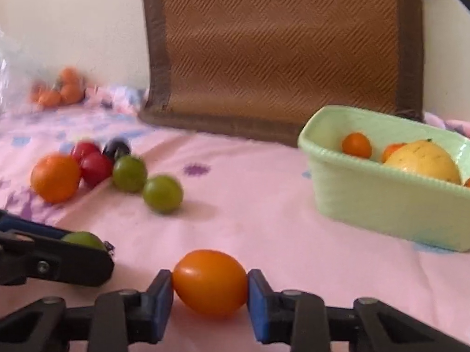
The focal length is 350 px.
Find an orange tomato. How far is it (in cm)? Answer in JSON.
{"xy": [210, 289], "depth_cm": 13.3}
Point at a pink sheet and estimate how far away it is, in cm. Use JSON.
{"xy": [263, 205], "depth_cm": 25.5}
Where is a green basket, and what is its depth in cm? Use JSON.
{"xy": [402, 209], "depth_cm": 20.3}
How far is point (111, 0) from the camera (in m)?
0.489
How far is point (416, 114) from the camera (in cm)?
38.1
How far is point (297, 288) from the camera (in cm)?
17.9
